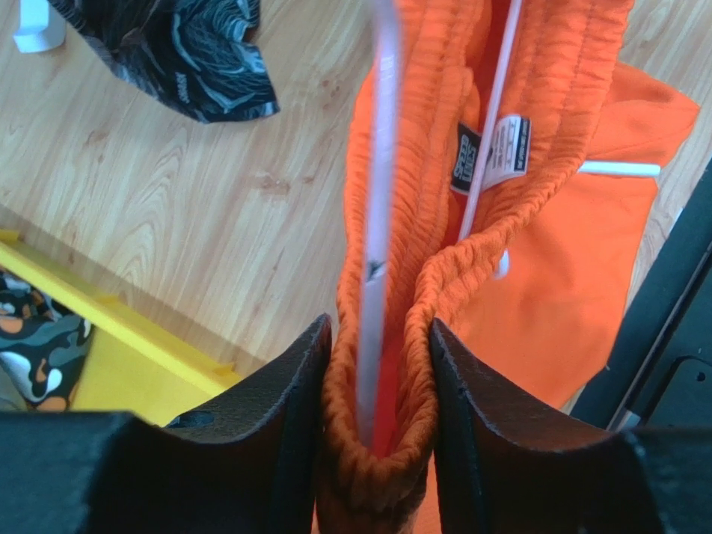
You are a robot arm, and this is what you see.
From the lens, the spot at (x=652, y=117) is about 30.5 cm away.
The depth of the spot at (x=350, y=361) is 12.3 cm.
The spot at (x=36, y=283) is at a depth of 39.0 cm.
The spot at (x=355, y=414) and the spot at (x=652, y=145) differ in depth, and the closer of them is the spot at (x=355, y=414).
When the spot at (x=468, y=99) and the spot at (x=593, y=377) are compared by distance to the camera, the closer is the spot at (x=468, y=99).
